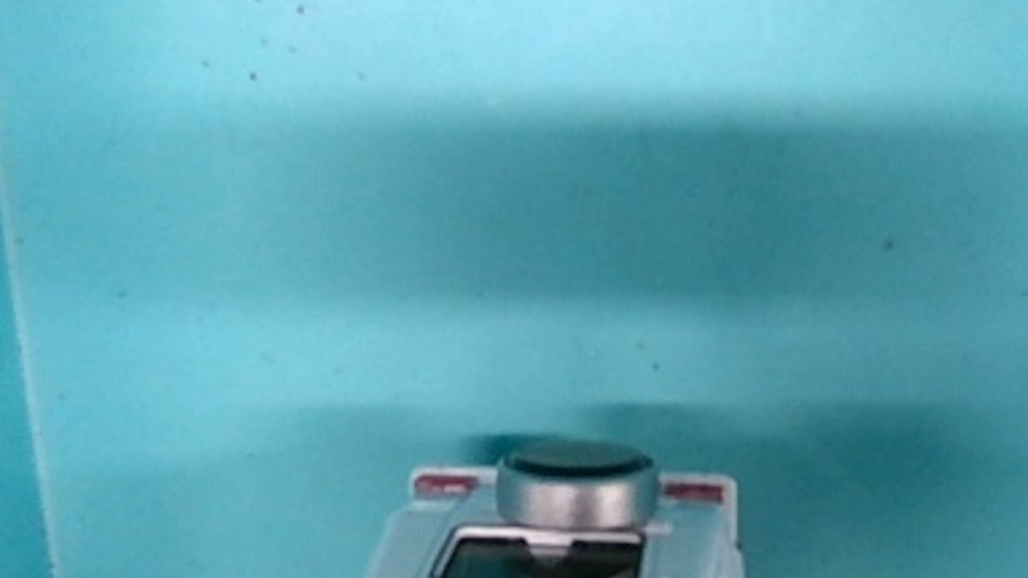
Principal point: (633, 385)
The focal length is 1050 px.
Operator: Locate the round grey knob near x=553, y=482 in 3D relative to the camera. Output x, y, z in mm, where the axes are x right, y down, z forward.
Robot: -11, 13, 138
